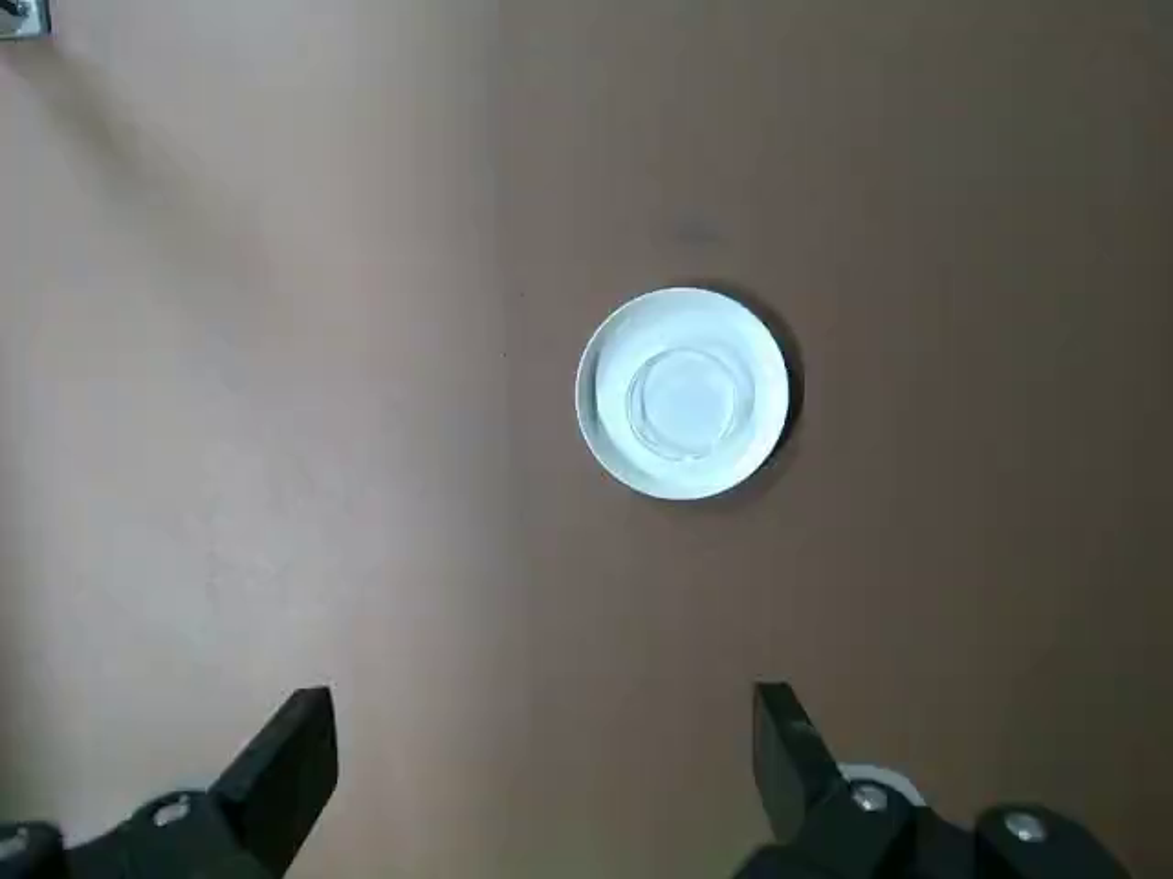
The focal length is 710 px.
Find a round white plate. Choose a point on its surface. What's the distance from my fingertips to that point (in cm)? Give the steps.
Where the fingertips would meet: pixel (549, 691), depth ≈ 15.6 cm
Round white plate: pixel (682, 389), depth ≈ 63.2 cm
Ahead = object depth - fingertip depth = 63.2 - 15.6 = 47.6 cm
Right of the fingertips ≈ 9.2 cm
Down from the fingertips ≈ -10.2 cm
Total distance = √(ahead² + right² + down²) = √(47.6² + 9.2² + (-10.2)²) = 49.5 cm
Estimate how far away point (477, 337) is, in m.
0.65
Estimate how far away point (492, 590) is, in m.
0.67
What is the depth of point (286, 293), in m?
0.66
